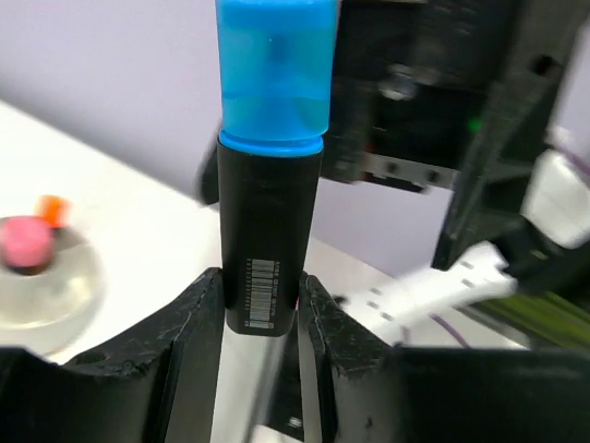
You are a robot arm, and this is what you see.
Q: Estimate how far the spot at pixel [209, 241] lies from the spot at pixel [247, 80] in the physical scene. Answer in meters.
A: 0.649 m
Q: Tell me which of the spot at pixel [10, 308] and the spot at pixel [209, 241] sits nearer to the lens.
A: the spot at pixel [10, 308]
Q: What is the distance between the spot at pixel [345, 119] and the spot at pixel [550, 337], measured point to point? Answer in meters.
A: 3.015 m
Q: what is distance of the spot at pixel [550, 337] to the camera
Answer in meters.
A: 2.676 m
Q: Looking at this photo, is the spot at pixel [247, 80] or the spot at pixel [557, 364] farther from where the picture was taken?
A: the spot at pixel [247, 80]
